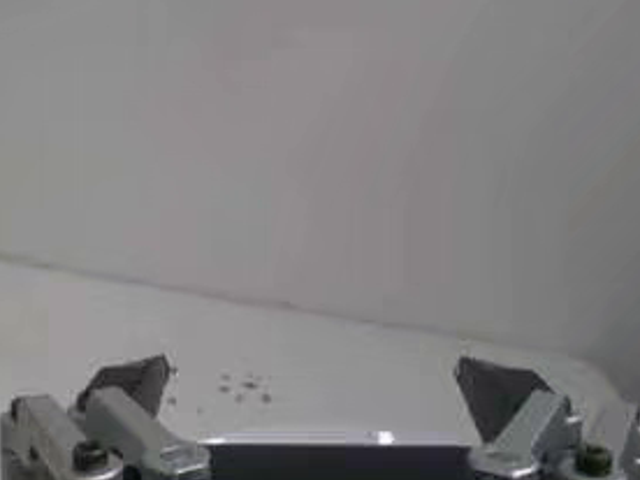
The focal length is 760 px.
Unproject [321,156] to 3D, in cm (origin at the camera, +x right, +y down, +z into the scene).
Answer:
(0.0, -6.9, 62.5)

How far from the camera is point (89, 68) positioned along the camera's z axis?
619 mm

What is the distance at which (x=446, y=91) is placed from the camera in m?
0.60

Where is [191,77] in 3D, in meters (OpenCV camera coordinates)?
(-0.107, -0.134, 0.615)

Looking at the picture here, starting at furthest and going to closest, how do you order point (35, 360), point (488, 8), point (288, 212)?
1. point (288, 212)
2. point (488, 8)
3. point (35, 360)

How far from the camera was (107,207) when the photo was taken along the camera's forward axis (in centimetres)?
65.0

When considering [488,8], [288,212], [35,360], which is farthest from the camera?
[288,212]

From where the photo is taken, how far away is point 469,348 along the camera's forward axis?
64.7 centimetres

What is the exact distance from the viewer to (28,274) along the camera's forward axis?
647 mm

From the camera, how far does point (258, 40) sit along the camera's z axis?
1.979 feet

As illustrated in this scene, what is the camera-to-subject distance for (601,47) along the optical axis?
0.59 metres

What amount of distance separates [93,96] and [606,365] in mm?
487

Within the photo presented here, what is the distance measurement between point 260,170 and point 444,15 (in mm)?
192

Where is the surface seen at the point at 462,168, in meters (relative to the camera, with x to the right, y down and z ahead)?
(0.114, -0.059, 0.620)

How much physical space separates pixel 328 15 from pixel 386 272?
0.22m

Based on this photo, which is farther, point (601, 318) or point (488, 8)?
point (601, 318)

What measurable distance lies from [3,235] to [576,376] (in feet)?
1.65

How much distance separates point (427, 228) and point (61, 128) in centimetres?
32.1

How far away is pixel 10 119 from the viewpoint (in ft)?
2.08

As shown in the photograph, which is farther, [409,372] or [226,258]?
[226,258]

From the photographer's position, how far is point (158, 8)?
0.60m

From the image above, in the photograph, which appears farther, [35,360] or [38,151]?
[38,151]

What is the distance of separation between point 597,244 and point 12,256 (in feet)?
1.65
